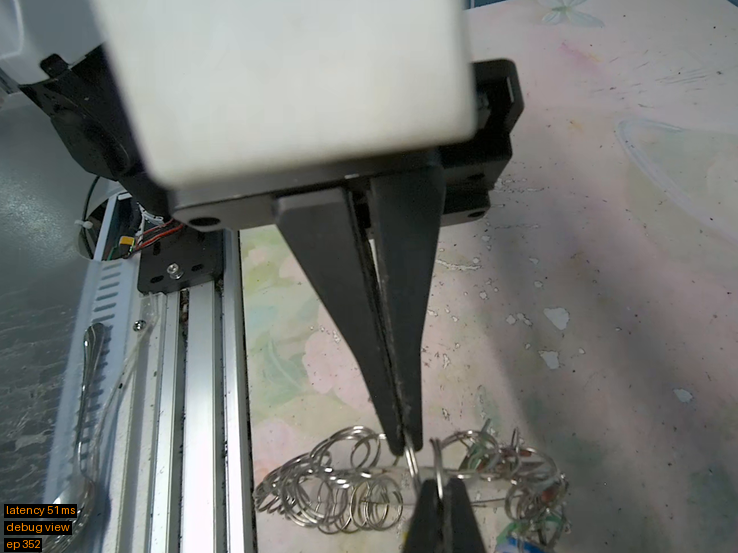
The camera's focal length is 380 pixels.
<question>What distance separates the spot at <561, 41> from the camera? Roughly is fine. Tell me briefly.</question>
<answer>Somewhere near 0.48 metres.</answer>
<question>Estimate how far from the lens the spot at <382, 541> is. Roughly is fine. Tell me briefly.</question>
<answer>0.24 metres, roughly.</answer>
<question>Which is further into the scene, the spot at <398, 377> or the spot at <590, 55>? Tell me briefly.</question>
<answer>The spot at <590, 55>.</answer>
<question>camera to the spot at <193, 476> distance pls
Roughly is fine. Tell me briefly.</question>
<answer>0.29 metres, roughly.</answer>
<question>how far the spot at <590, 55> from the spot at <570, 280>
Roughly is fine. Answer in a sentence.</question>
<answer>It's about 0.33 metres.</answer>
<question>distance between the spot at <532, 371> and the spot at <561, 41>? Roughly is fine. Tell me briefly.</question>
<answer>Best guess: 0.44 metres.</answer>
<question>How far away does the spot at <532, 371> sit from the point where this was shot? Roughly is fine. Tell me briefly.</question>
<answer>0.27 metres, roughly.</answer>
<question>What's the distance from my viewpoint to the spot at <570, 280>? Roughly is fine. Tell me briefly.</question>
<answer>0.31 metres.</answer>
